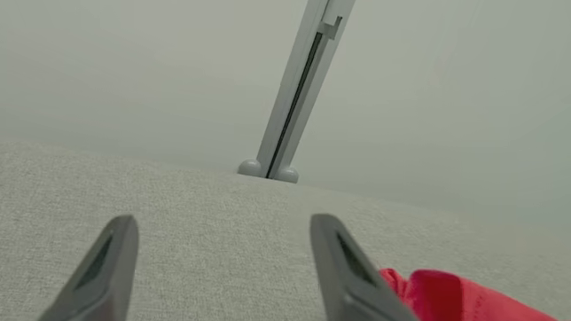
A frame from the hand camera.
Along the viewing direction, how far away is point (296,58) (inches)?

28.2

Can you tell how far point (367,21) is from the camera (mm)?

715

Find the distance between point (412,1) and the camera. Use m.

0.715

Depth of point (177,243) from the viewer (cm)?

28.2

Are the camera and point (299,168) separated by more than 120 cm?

no

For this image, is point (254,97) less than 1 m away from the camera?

yes

